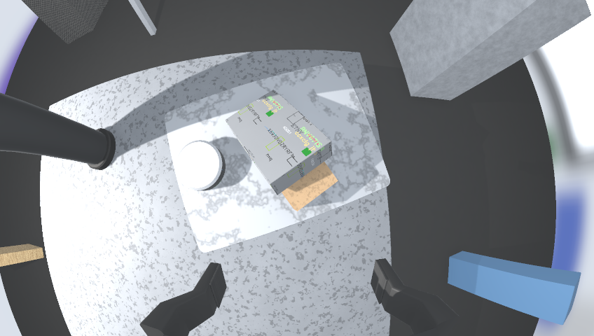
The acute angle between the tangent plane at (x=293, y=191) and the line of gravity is 90 degrees.
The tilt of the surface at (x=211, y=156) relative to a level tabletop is 0 degrees.
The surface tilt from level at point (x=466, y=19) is 90 degrees.
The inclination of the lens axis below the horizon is 80 degrees.
